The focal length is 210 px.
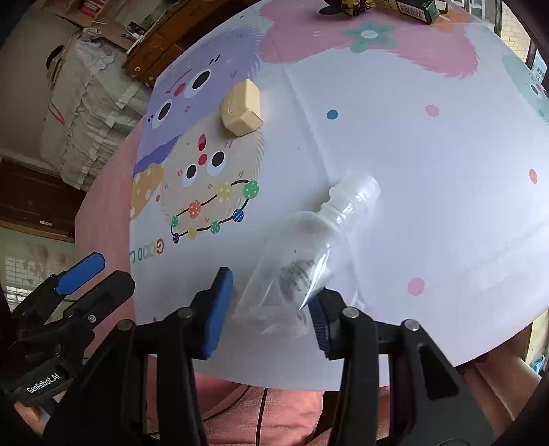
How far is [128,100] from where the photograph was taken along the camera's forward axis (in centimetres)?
113.1

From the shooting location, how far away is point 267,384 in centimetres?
16.4

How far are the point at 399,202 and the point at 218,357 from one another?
24.4 cm

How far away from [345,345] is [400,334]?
0.03 metres

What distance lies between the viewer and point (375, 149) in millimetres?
169

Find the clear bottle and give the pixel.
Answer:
(302, 254)

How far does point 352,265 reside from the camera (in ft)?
0.53

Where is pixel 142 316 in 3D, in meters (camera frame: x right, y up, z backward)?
(-0.209, -0.163, -0.273)

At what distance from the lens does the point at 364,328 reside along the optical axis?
2.60 inches

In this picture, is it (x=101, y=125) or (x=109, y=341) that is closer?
(x=109, y=341)

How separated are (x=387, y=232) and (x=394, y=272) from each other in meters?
0.03

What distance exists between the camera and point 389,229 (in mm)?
156

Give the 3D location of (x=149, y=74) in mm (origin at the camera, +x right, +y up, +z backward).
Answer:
(-858, 1027, -1068)

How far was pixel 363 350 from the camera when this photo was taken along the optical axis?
5.5 centimetres

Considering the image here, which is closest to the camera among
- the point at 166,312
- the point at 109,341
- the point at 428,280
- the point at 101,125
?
the point at 109,341

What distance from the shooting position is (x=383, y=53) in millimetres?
174

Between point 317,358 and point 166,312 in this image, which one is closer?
point 317,358
